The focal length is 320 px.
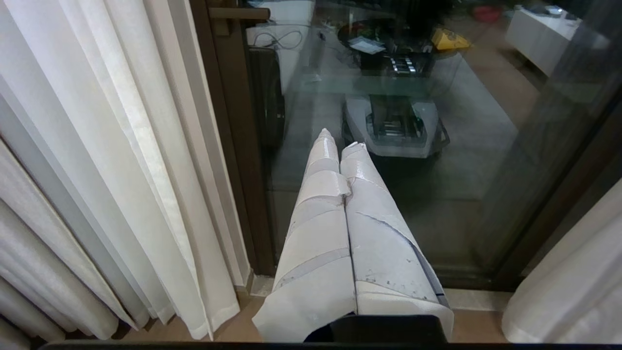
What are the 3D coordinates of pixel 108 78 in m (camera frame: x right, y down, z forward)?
(-0.344, -0.178, 0.535)

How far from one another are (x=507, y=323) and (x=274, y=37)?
1.216 m

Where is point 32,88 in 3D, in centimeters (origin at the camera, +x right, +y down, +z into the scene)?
(-50.0, -16.9, 56.4)

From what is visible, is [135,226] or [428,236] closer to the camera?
[135,226]

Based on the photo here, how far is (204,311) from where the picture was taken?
40.33 inches

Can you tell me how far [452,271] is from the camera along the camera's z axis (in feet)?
4.116

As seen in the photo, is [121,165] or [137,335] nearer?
[121,165]

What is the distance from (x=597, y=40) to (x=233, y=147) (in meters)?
0.872

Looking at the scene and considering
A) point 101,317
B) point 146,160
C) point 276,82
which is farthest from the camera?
point 101,317

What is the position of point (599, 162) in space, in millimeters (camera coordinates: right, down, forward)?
(779, -53, 836)

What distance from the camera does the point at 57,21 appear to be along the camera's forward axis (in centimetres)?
47.4

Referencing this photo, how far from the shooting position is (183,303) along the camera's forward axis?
997 mm

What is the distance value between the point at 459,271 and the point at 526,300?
263 millimetres

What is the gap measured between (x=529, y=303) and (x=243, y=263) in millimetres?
989

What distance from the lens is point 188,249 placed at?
0.833 metres

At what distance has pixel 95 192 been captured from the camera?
0.734 meters

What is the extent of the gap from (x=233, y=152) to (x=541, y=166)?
0.871m

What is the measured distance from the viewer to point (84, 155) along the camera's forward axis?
672 mm

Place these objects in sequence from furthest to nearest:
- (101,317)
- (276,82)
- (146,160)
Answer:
1. (101,317)
2. (276,82)
3. (146,160)

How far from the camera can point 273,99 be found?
32.18 inches

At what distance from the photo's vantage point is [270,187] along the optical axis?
102.9 centimetres

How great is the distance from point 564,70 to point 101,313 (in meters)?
1.499

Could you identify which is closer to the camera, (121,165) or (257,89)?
(121,165)
